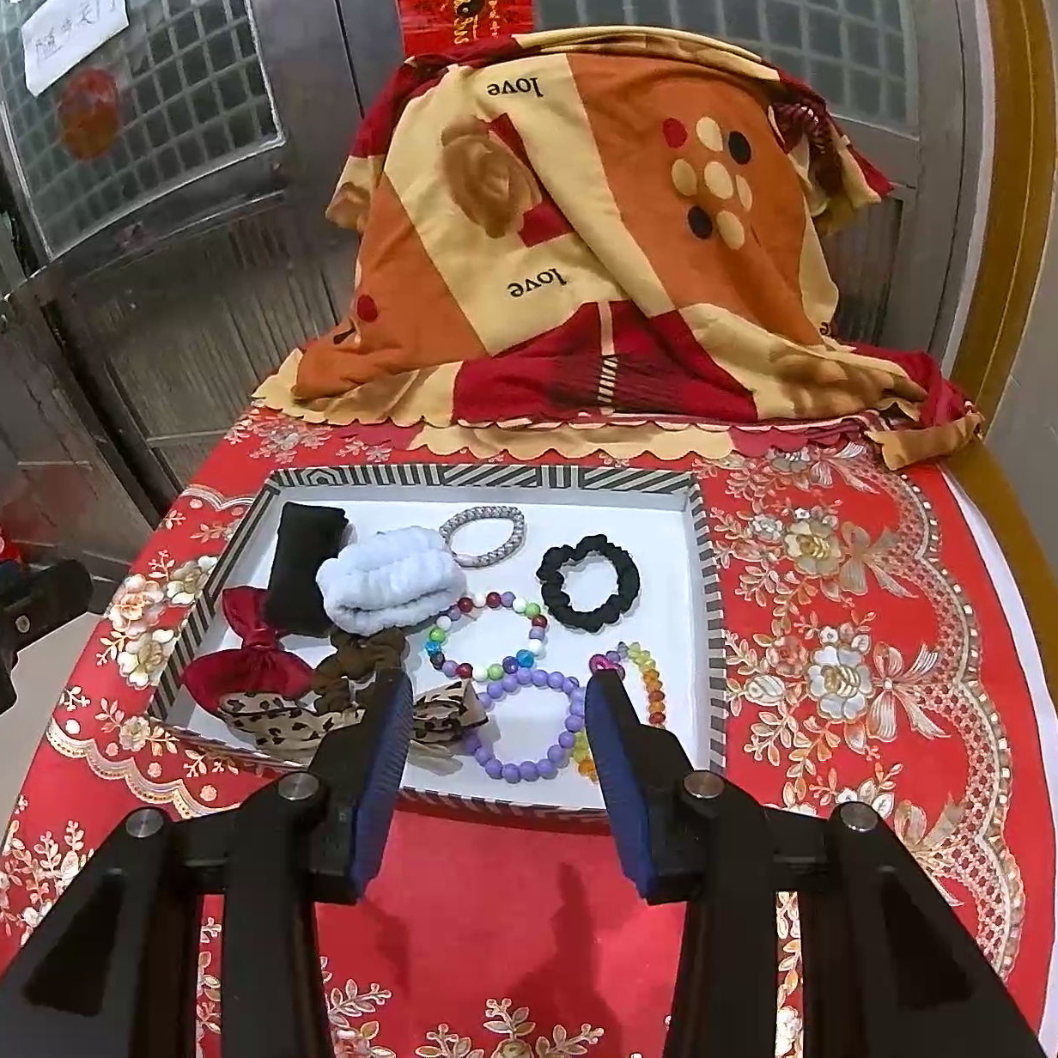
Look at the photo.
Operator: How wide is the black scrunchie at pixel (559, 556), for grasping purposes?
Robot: 2.5 inches
